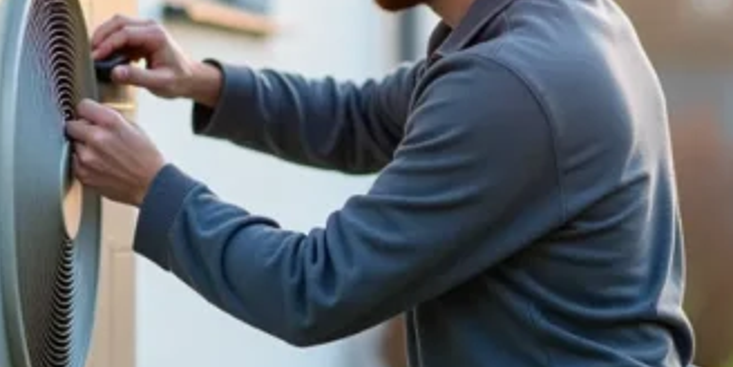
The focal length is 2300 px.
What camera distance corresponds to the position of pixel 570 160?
11.0 feet

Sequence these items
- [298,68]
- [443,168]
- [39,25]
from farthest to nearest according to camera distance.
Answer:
1. [298,68]
2. [39,25]
3. [443,168]

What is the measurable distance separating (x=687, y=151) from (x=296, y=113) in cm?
924

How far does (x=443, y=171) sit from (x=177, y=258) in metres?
0.43

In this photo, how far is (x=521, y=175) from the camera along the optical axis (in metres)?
3.32

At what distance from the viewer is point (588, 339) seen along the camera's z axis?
11.3ft

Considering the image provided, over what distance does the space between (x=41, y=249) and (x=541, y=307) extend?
990 millimetres

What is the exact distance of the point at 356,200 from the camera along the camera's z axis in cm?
341

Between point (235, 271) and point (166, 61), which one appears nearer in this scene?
point (235, 271)

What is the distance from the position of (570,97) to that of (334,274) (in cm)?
43

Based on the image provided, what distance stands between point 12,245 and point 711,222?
9.79 meters

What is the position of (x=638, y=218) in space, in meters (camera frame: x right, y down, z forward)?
(0.41, 0.05, 3.47)

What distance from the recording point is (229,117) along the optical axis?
4241 millimetres

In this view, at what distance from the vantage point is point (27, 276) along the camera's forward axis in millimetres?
3908

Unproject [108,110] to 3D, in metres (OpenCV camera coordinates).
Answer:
(-0.42, -0.12, 3.72)

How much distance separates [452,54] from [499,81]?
0.12 metres

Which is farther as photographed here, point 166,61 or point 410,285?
point 166,61

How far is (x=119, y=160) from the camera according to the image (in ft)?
11.8

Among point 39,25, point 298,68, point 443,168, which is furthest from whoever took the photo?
point 298,68

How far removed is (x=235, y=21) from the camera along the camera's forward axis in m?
7.42

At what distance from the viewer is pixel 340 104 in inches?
169

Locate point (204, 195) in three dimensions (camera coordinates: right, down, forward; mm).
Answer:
(-244, 19, 3465)

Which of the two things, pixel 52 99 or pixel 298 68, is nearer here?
pixel 52 99
